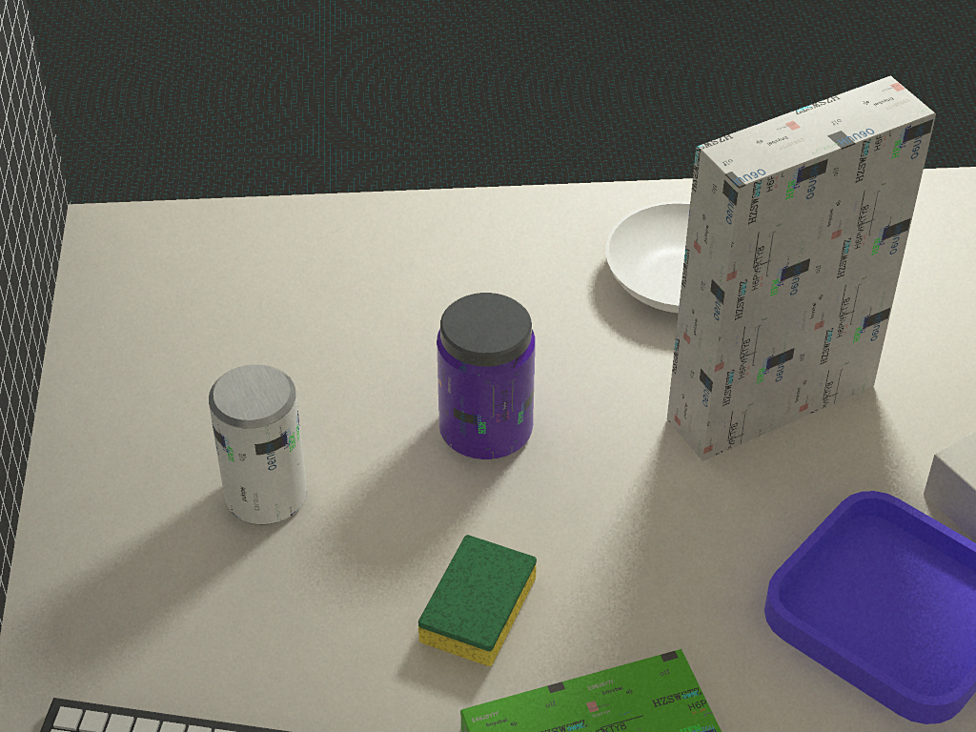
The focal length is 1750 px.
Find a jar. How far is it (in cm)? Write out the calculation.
Location: (485, 376)
Endpoints: (486, 293), (486, 458)
Apparent size = 458 − 293 = 165 px
Real size ≈ 13.8 cm
Distance = focal length × real size ÷ apparent size = 1750 × 13.8 ÷ 165 = 146.4 cm
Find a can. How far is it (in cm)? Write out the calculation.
Location: (258, 443)
Endpoints: (217, 449), (300, 440)
Apparent size = √((300 − 217)² + (449 − 440)²) = 83 px
Real size ≈ 6.3 cm
Distance = focal length × real size ÷ apparent size = 1750 × 6.3 ÷ 83 = 132.8 cm
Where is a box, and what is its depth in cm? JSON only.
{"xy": [793, 262], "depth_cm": 132.1}
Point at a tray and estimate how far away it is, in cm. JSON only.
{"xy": [884, 605], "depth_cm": 133.3}
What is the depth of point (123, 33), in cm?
329.8
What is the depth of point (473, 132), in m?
3.09
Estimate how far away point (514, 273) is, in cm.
159.8
